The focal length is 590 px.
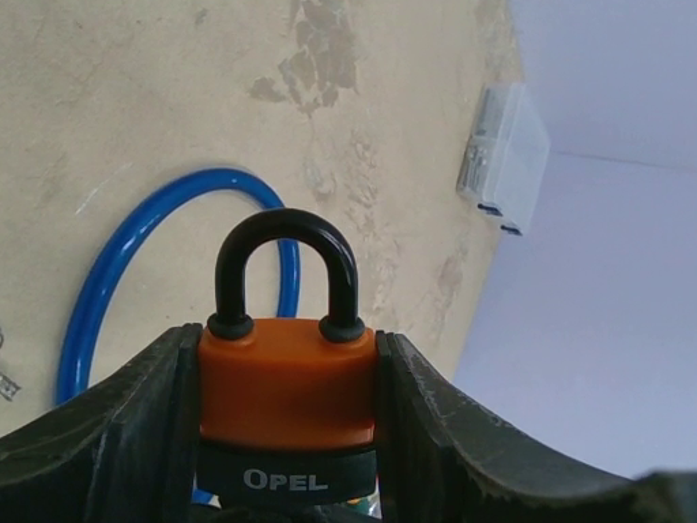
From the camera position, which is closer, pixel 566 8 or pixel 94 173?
pixel 94 173

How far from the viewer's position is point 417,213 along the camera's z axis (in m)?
0.572

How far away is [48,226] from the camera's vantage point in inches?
9.36

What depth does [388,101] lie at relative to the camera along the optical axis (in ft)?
1.548

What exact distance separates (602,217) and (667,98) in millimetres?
194

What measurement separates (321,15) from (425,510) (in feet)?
1.131

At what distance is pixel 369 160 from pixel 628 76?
16.82 inches

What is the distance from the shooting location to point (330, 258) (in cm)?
12.9

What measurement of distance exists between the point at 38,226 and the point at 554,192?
80.6cm

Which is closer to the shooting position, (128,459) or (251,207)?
(128,459)

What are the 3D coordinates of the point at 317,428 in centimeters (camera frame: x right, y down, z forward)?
(-0.7, 3.8, 13.6)

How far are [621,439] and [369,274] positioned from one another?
44.8cm

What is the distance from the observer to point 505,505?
0.048 meters

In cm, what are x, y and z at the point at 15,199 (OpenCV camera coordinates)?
(-13.1, -2.4, 22.3)

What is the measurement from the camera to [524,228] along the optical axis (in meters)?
0.774

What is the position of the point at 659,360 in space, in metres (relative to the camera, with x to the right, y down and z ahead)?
(0.394, 0.125, 0.764)

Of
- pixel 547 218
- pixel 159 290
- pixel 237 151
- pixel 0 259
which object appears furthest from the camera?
pixel 547 218

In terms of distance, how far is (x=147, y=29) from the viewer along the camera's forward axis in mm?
257

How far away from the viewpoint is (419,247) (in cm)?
60.1

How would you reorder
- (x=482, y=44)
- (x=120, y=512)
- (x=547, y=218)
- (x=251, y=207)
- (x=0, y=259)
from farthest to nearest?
(x=547, y=218) > (x=482, y=44) > (x=251, y=207) > (x=0, y=259) > (x=120, y=512)

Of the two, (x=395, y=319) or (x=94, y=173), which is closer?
(x=94, y=173)

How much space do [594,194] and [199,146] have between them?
2.386ft

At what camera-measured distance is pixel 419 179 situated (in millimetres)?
563
